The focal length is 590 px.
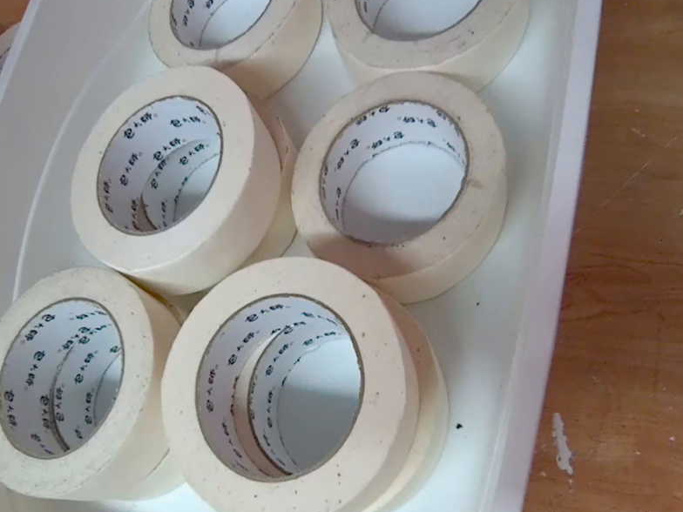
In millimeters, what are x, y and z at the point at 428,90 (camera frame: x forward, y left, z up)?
(336, -46, 81)

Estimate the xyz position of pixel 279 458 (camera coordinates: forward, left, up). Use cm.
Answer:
(29.1, 3.3, -9.8)

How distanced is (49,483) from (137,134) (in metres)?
0.19

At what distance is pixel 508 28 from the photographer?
1.135ft

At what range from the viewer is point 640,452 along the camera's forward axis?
0.896ft

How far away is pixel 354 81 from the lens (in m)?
0.38

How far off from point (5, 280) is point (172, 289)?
0.13m

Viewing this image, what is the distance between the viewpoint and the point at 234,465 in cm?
25.2

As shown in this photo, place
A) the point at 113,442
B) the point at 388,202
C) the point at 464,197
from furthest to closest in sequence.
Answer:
the point at 388,202 > the point at 464,197 > the point at 113,442

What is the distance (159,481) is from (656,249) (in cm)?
28.5

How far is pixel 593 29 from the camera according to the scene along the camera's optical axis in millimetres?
259

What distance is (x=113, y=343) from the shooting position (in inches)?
13.51

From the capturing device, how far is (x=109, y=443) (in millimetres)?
267

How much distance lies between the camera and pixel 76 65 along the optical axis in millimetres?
416

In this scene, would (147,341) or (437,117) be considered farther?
(437,117)

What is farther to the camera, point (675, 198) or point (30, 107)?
point (30, 107)

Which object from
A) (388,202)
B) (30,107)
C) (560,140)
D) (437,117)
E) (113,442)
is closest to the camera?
(560,140)

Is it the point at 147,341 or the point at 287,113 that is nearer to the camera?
the point at 147,341

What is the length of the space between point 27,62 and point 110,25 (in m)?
0.07

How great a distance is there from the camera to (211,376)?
0.907 ft

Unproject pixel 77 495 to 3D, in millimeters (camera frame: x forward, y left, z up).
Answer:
(270, 130, -109)

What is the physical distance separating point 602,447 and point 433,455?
8.2 centimetres

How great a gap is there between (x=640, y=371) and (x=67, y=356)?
31.2cm
